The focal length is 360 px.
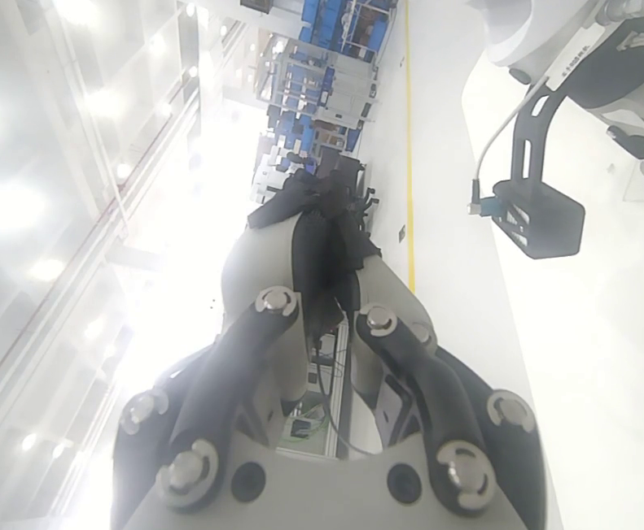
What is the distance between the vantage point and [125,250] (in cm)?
601.1

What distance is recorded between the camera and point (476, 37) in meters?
2.287

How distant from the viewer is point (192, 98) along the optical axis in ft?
20.562

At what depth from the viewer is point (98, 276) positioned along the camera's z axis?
5.776 meters

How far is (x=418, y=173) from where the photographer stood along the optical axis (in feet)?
9.330

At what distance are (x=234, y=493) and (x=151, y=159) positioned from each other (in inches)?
270.28

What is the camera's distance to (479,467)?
0.064 meters

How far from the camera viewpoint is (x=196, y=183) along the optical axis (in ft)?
21.059

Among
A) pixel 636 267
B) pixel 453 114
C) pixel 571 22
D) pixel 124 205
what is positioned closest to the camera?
pixel 571 22

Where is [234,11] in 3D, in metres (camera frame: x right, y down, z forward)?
(-1.257, -3.641, 4.827)

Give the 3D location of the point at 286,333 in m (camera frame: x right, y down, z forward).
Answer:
(-0.009, 0.016, 0.093)

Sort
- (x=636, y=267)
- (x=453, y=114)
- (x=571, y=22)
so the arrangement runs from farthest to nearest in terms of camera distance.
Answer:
(x=453, y=114)
(x=636, y=267)
(x=571, y=22)

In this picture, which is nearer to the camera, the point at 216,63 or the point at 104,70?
the point at 104,70

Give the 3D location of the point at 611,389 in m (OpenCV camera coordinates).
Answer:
(0.252, 0.106, 0.325)

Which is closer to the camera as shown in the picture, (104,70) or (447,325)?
(447,325)

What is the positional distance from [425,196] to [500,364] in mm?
1443

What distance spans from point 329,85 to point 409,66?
1353 mm

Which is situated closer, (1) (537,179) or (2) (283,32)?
(1) (537,179)

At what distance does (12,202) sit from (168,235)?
90.03 inches

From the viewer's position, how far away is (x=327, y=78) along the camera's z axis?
4.810 meters

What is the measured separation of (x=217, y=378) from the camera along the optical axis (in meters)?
0.082

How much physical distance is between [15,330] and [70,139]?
8.154 ft

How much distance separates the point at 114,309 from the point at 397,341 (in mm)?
7050
